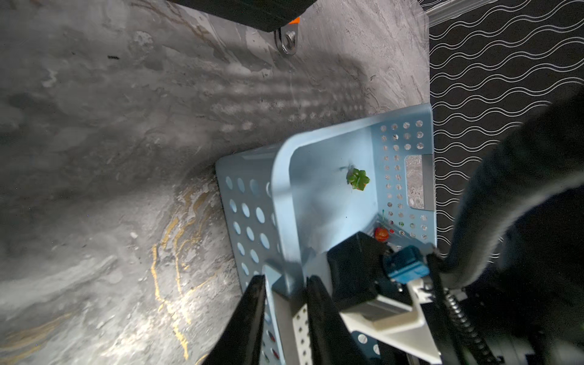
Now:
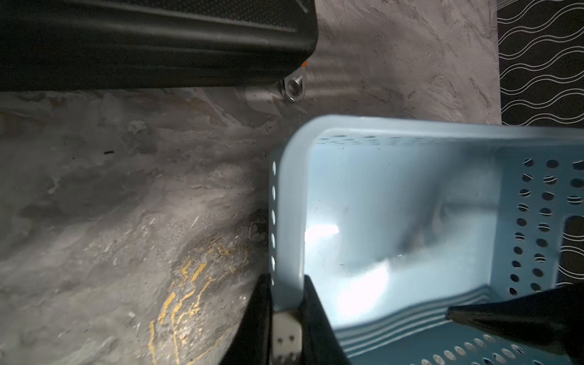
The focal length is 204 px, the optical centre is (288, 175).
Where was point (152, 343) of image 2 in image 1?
[154, 267]
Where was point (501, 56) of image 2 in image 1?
[431, 65]
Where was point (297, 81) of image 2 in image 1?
[291, 36]
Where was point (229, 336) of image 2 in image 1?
[227, 268]
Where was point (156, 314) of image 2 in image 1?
[159, 238]
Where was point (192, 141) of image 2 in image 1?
[197, 69]
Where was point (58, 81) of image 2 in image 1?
out of view
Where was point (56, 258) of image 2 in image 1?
[52, 162]
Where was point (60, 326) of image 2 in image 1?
[55, 238]
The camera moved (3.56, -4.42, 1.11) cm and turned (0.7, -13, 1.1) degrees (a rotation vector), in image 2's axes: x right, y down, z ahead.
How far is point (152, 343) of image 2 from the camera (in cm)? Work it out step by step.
Same point in image 1: (154, 267)
Lens distortion: small, but non-square pixels can throw off triangulation
Estimated depth ≈ 13.0 cm
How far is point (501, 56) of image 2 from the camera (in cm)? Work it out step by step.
Same point in image 1: (431, 65)
Lens distortion: small, but non-square pixels can throw off triangulation
Estimated depth ≈ 54.2 cm
